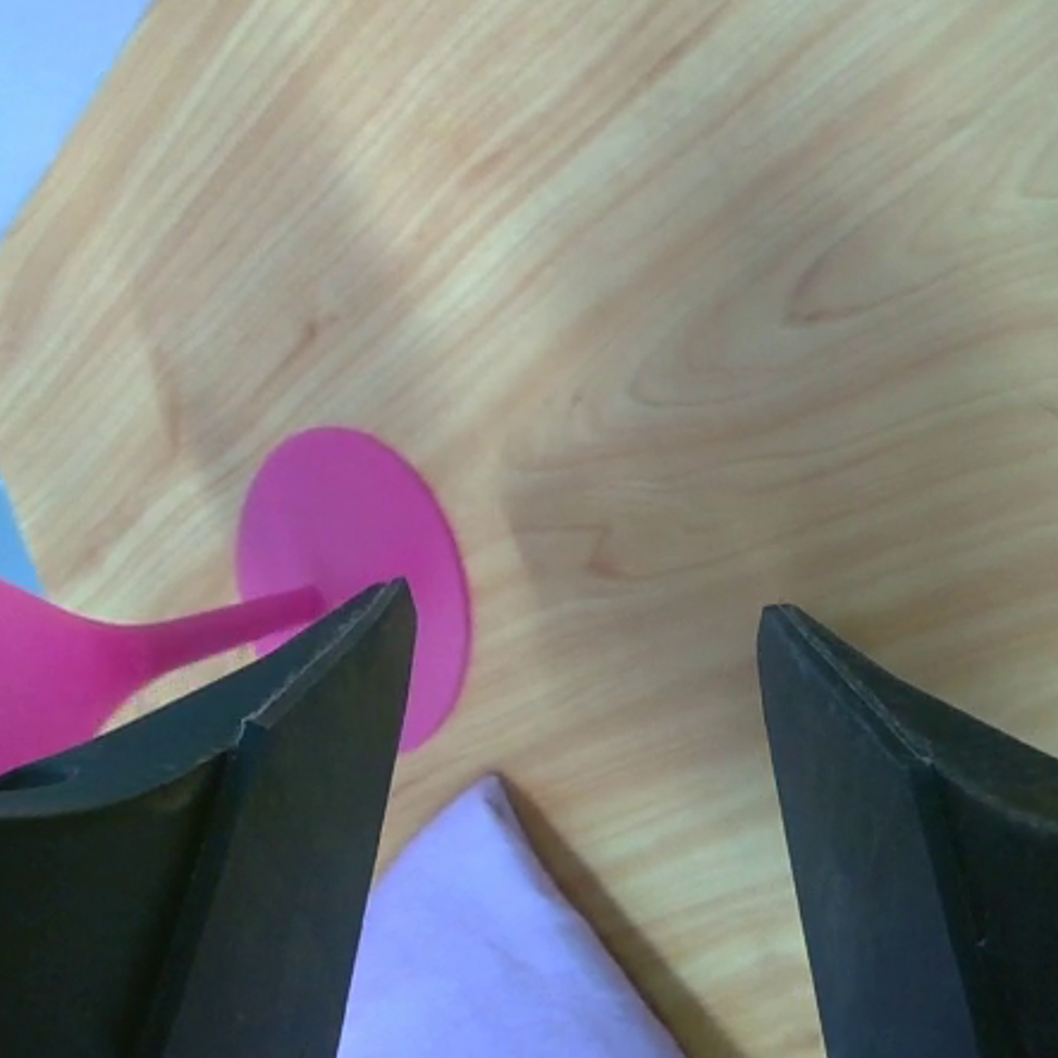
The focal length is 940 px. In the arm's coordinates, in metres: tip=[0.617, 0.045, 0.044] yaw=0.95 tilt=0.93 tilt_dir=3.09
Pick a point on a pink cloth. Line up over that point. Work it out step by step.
Pink cloth: at (478, 966)
Where the gripper would land: (646, 592)
Offset right in the picture ≈ -0.026 m
Offset up in the picture ≈ -0.077 m
Picture right, in the arm's axes = (cos(yaw), sin(yaw)) = (cos(0.95), sin(0.95)) = (0.582, 0.813)
Picture up, in the arm's axes = (-sin(yaw), cos(yaw)) = (-0.813, 0.582)
Move = offset right · picture right + offset up · picture up = -0.026 · (0.582, 0.813) + (-0.077) · (-0.813, 0.582) = (0.047, -0.066) m
Goal = tip + move = (0.617, 0.045) + (0.047, -0.066) = (0.664, -0.021) m
Length of the move = √(0.047² + (-0.066)²) = 0.081 m
Lined up to begin with (within 0.02 m)? 0.081 ≥ 0.02, so no
